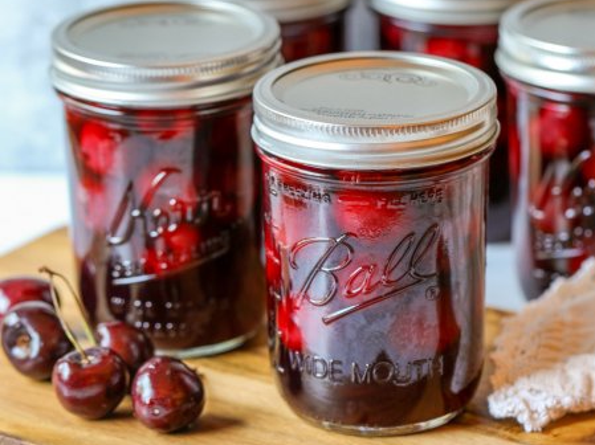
width of the glass mason jar @ (x=375, y=235), in inches?
Answer:
Something like 3.0 inches.
The glass mason jar @ (x=375, y=235) — real length, in inches?
Answer:
Maybe 5.3 inches.
Hey, how wide's the dark red cherry @ (x=90, y=382), in inches?
Answer:
Around 1.1 inches, I'd say.
please estimate depth for the glass mason jar @ (x=375, y=235)
Use inches.
Answer:
Roughly 29.5 inches from the viewpoint.
Where along the depth axis is the silver metal jar lid @ (x=375, y=110), counting from the camera, in inches?
Answer:
I'd estimate 30.0 inches.
Can you estimate how long the silver metal jar lid @ (x=375, y=110) is, in inches?
Answer:
Maybe 3.3 inches.
